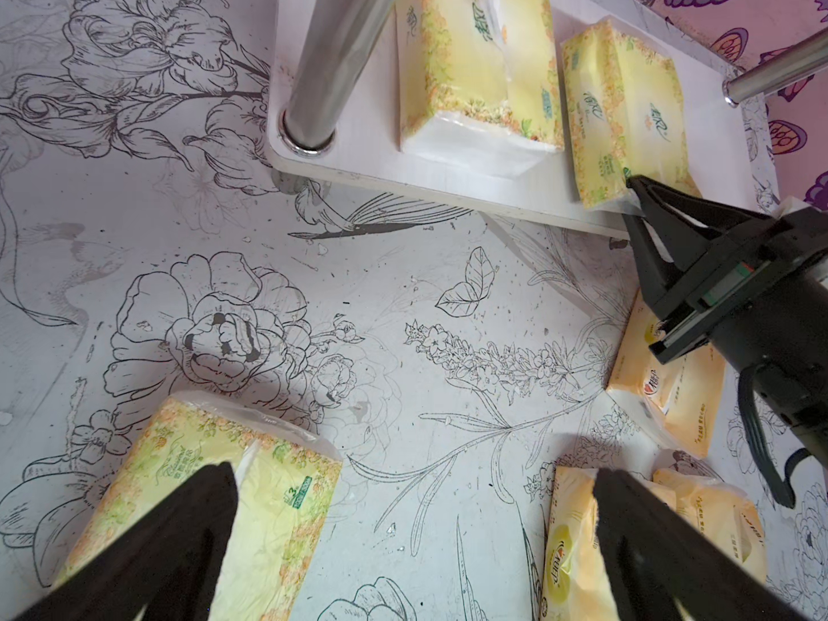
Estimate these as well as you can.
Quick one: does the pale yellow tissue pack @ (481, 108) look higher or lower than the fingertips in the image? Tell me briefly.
In the image, the pale yellow tissue pack @ (481, 108) appears higher than the fingertips.
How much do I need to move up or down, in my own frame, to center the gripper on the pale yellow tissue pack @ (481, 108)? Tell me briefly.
6.9 cm up in the wrist view.
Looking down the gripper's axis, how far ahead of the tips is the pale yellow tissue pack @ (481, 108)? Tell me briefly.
The pale yellow tissue pack @ (481, 108) is 14.9 cm ahead.
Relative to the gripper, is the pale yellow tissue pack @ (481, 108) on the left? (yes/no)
No.
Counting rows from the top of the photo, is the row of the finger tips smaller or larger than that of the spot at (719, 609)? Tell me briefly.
The row number is smaller for the finger tips.
